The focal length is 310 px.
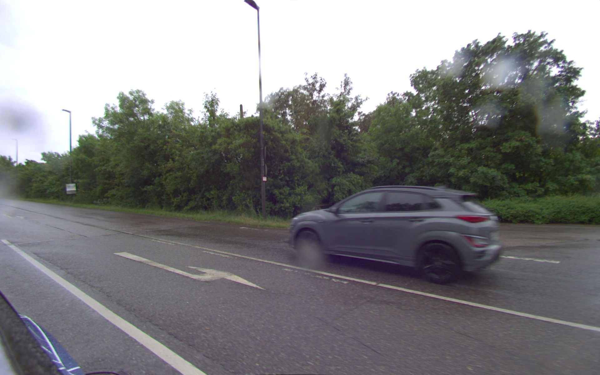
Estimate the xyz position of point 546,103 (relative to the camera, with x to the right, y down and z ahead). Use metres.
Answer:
(16.76, -5.37, 20.84)

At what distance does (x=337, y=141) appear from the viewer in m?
19.9

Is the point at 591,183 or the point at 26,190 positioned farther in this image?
the point at 26,190

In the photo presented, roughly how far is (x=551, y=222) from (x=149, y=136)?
23.2 m

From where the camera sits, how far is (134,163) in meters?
22.5

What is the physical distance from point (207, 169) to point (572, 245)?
57.8 feet

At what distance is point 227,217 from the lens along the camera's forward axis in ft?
47.8

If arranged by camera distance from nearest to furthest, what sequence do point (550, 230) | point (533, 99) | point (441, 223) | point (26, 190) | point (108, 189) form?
1. point (550, 230)
2. point (441, 223)
3. point (533, 99)
4. point (108, 189)
5. point (26, 190)

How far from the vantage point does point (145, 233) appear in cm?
1036

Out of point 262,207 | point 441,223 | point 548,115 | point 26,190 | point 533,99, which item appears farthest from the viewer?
point 26,190

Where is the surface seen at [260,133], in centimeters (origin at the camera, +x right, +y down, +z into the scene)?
(-164, -240, 1453)

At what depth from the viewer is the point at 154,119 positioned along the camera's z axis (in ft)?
76.9

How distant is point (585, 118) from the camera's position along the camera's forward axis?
20517 mm

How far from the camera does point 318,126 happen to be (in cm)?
1798

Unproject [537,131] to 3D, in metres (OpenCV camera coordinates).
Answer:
(17.00, -3.77, 21.86)

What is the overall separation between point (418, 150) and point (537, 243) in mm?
22290

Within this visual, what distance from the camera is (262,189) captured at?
47.5ft

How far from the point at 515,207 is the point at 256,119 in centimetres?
1225

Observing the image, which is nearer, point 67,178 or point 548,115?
point 548,115

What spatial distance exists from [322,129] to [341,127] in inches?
67.3

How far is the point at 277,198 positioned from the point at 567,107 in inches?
846

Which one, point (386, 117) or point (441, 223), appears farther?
point (386, 117)

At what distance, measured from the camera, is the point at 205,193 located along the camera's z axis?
20.8 m
